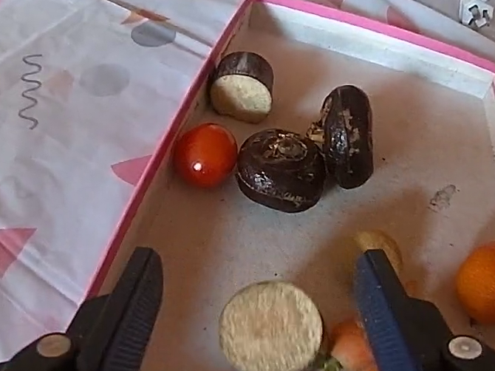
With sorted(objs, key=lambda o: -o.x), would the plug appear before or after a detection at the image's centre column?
Before.

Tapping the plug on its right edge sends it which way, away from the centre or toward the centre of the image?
Toward the centre.

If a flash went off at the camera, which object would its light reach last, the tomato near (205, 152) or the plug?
The plug.

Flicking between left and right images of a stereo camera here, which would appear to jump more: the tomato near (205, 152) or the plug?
The tomato.

